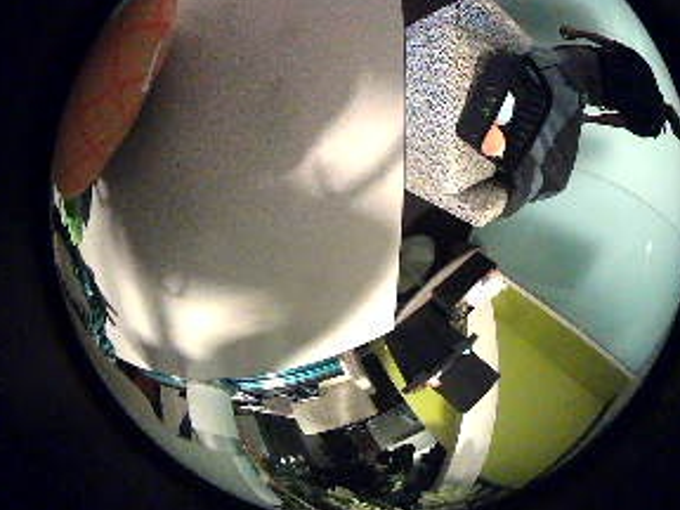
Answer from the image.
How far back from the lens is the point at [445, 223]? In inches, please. 53.7 in
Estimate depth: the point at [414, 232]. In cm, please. 128.7 cm
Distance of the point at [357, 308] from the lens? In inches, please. 6.8 in
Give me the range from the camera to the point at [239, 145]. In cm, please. 6.9 cm
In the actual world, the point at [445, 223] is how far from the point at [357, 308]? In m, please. 1.521 m
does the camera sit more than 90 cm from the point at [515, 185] No
